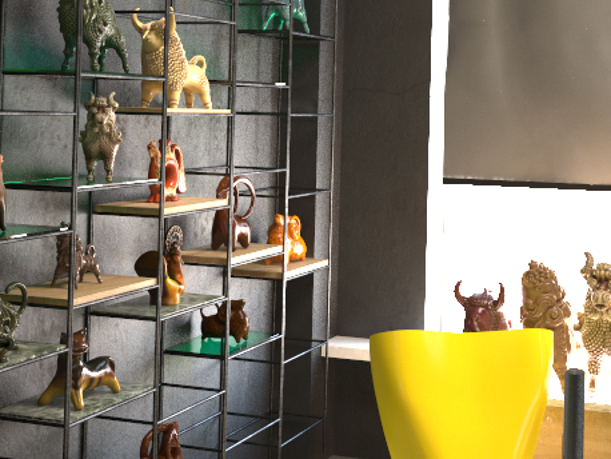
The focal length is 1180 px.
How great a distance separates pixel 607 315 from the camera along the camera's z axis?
4.53 m

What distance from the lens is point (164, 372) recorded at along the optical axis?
4581 mm

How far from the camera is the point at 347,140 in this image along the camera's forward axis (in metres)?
5.59

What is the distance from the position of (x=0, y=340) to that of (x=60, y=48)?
3.47 ft

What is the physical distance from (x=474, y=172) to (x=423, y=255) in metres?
0.45

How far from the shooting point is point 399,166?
5.50 meters

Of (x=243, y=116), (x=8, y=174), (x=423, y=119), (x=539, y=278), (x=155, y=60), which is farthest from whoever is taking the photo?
(x=423, y=119)

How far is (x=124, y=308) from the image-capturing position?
162 inches

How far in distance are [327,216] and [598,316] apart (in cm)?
145

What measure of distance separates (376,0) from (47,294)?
2505 mm

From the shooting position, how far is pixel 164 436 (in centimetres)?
430

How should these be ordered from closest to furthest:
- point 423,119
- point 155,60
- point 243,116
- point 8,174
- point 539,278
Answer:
point 8,174 < point 155,60 < point 539,278 < point 243,116 < point 423,119

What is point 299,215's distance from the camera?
212 inches

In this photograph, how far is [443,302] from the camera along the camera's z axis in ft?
18.9

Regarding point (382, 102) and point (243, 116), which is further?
point (382, 102)

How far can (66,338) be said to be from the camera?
12.0 feet

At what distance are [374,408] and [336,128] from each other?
132 cm

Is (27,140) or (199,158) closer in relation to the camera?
(27,140)

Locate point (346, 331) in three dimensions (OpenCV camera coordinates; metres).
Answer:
(0.20, 0.48, 5.68)

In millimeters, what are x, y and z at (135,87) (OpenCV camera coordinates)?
(-604, -507, 4224)

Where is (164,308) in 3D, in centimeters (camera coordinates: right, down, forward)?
(-47, 26, 412)

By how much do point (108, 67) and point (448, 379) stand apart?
1577mm

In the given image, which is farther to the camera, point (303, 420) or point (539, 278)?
point (303, 420)
